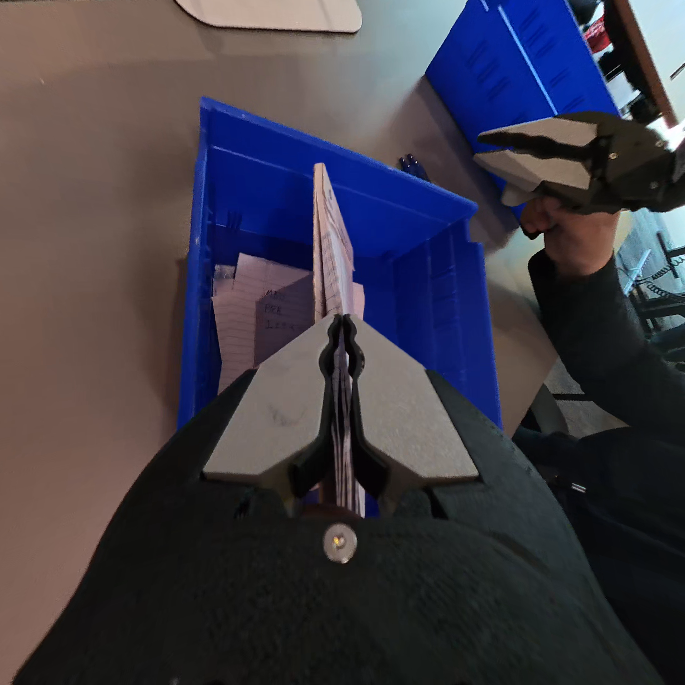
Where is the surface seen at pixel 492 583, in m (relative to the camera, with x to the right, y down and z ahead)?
(0.024, 0.038, 0.045)

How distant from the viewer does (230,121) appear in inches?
6.22

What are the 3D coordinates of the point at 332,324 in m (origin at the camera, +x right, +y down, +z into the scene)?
(-0.004, -0.008, 0.122)

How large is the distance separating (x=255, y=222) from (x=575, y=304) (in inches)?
16.80

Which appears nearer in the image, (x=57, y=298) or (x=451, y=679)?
(x=451, y=679)

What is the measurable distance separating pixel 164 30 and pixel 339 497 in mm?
388

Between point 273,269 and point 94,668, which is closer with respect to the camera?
point 94,668

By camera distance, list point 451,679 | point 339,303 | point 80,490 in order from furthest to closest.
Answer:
point 80,490, point 339,303, point 451,679

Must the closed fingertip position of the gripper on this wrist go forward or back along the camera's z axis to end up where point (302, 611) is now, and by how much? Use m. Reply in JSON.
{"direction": "back", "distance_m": 0.110}

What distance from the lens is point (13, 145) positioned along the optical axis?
0.621 ft

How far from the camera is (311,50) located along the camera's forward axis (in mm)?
316

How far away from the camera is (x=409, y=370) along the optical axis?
95 mm

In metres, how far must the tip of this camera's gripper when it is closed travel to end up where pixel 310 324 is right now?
0.118

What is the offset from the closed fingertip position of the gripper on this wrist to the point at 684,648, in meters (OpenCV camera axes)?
(0.335, 0.314, 0.129)

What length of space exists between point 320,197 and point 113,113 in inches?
7.78

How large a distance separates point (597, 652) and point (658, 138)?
0.396m

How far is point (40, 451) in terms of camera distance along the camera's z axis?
175mm

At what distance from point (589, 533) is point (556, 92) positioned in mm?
663

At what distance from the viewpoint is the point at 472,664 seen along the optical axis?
3.8 centimetres

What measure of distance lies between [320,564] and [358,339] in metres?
0.075

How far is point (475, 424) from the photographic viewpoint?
77 millimetres

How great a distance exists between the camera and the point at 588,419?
1.955 metres

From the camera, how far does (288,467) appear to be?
0.219 feet

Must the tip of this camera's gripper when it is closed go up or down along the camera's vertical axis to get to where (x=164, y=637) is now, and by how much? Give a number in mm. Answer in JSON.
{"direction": "down", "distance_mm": 56}

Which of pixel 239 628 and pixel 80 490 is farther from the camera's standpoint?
pixel 80 490

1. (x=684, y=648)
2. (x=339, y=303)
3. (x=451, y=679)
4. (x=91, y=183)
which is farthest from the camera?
(x=684, y=648)

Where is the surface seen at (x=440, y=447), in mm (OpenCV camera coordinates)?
(24, 26, 71)
